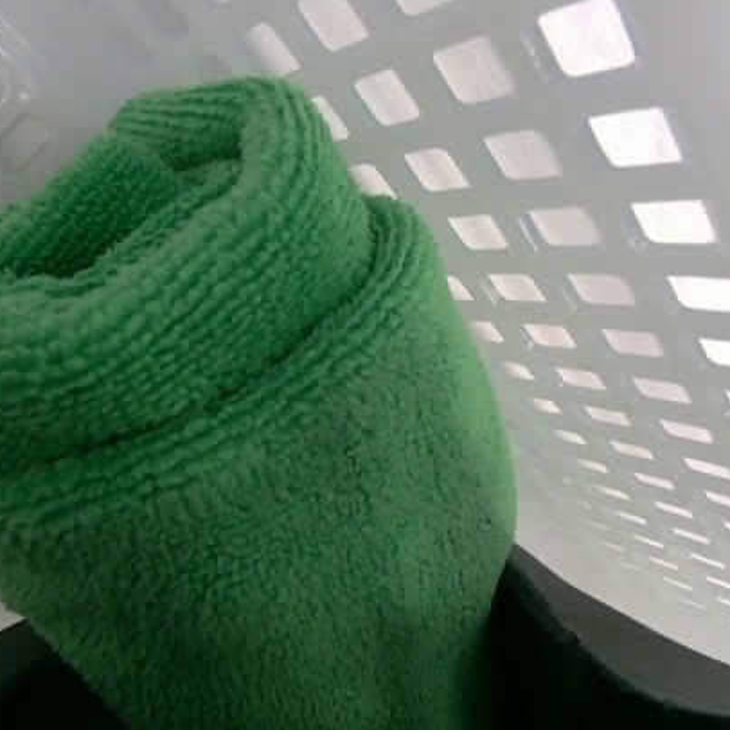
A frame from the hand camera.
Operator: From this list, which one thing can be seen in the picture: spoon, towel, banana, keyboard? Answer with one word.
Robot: Towel
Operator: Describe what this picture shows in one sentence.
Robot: A rolled or folded green towel sits in front of a white plastic basket wall full of holes, with something black below it.
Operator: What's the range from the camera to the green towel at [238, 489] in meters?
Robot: Measured from the camera, the green towel at [238, 489] is 0.064 m away.
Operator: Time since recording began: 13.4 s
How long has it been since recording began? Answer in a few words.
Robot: 13.4 seconds
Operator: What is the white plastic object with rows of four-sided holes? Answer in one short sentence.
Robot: It looks like a laundry basket.
